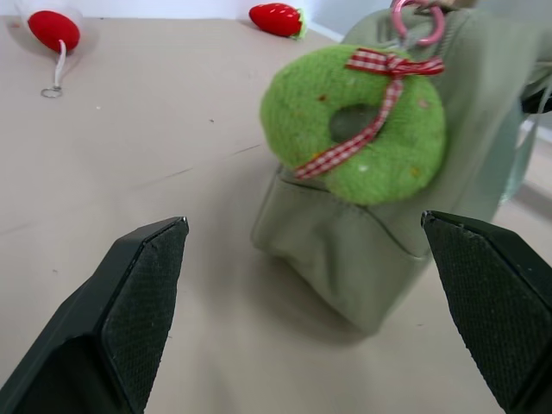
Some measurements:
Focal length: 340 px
3D dist the point at (x=328, y=304) to the point at (x=279, y=306) (centimeters): 3.1
distance camera to the point at (x=242, y=210) (centimeters): 25.2
viewer distance to the point at (x=328, y=304) (centimeters): 20.6
measured distance the point at (x=57, y=259) to the point at (x=242, y=210) (centimeters): 12.0
the point at (x=57, y=259) depth value (centimeters): 18.9
sensor-to-point at (x=279, y=306) distance (centimeters): 19.8
range the point at (x=451, y=269) to the point at (x=370, y=113) (centimeters): 7.1
